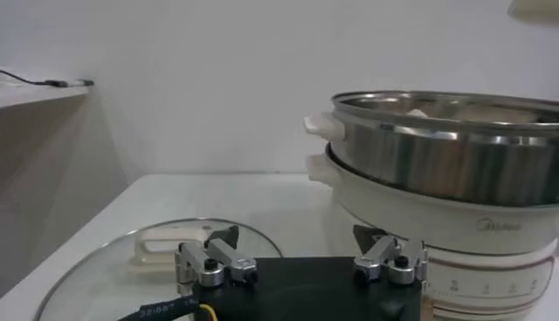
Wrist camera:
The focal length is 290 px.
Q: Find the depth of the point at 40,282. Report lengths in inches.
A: 14.1 in.
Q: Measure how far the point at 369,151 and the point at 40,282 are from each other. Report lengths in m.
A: 0.431 m.
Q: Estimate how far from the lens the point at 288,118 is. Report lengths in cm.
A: 67.0 cm.
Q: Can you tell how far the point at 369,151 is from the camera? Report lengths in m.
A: 0.304 m.
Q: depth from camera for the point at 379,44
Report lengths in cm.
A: 62.2 cm.
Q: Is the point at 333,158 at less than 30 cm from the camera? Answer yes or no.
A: No.
